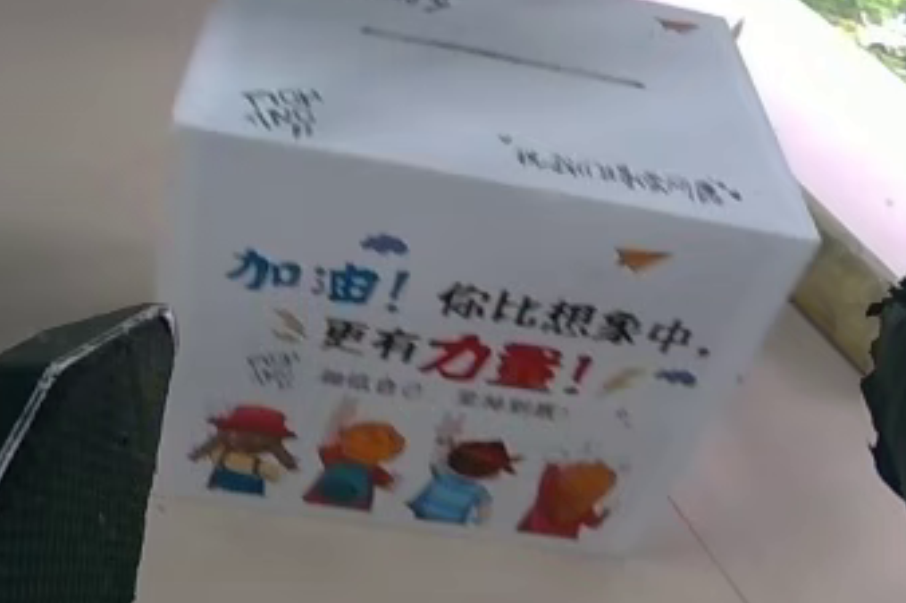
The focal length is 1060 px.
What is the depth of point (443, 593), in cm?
35.2
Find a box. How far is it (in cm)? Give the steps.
Position in the image: (462, 314)
Edges: (172, 207), (791, 287)
Size in pixels = sqrt((791 - 172)^2 + (287 - 207)^2) = 624 px
Physical size ≈ 17.2 cm
Distance = focal length * physical size / size in pixels = 1060 * 17.2 / 624 = 29.2 cm
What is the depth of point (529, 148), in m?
0.29
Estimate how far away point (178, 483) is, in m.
0.35
